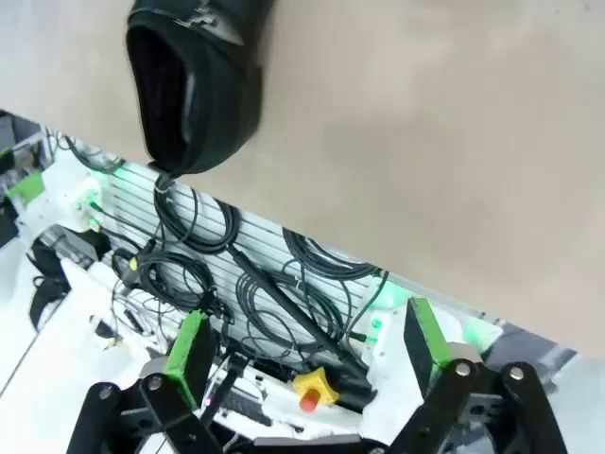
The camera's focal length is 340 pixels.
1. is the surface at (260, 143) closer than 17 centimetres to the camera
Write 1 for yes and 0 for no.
0
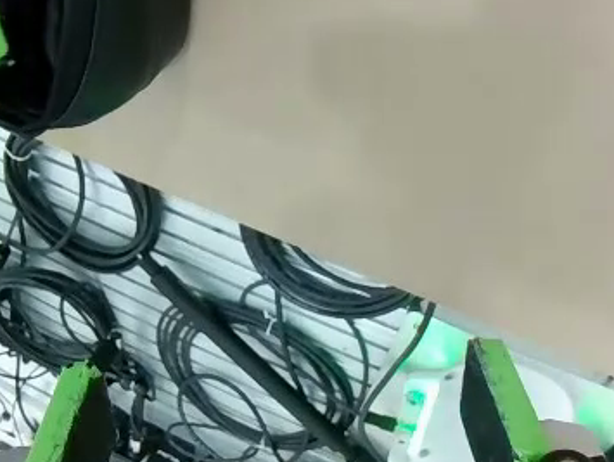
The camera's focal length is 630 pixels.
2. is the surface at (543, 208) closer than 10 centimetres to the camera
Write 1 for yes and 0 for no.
0
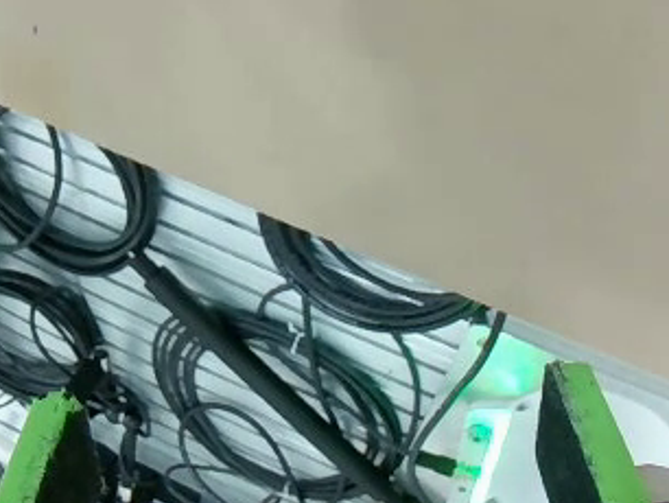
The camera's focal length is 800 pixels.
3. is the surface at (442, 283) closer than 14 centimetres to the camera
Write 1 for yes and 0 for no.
0
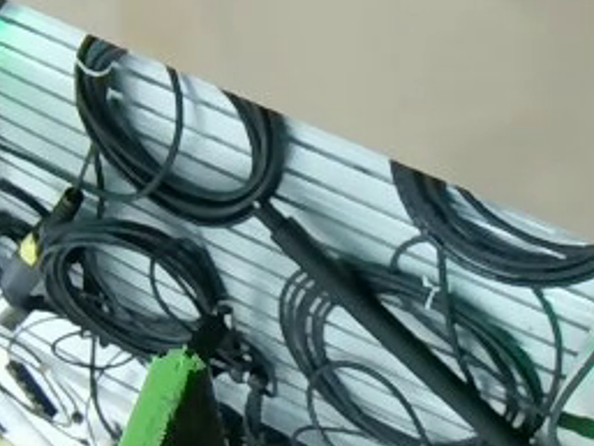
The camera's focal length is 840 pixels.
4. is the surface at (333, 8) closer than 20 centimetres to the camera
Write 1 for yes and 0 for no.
0
